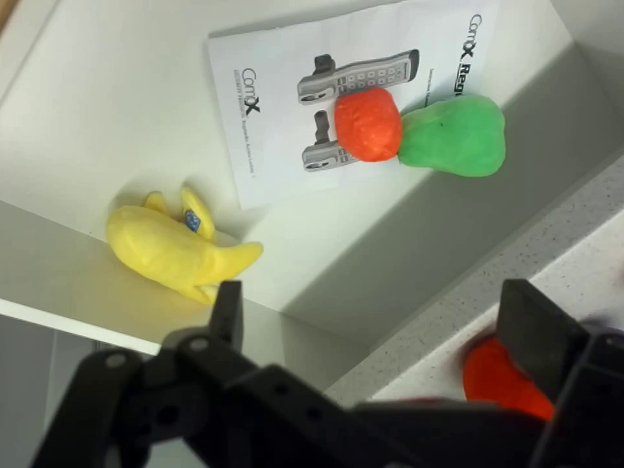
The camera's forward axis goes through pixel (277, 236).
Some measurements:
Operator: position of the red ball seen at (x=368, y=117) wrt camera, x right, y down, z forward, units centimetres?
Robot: (6.7, -8.4, 34.3)
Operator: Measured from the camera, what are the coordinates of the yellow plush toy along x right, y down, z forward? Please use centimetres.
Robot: (-8.4, 1.0, 36.3)
